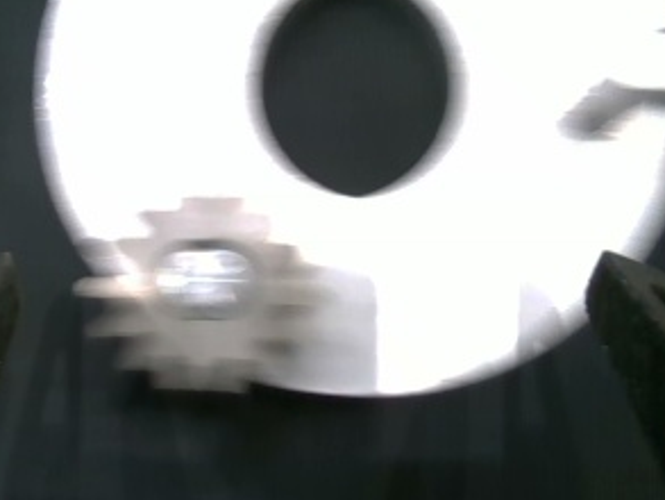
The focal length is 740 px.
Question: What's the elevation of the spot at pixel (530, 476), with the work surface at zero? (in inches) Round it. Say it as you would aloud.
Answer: zero inches

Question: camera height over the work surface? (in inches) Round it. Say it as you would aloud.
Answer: seven inches

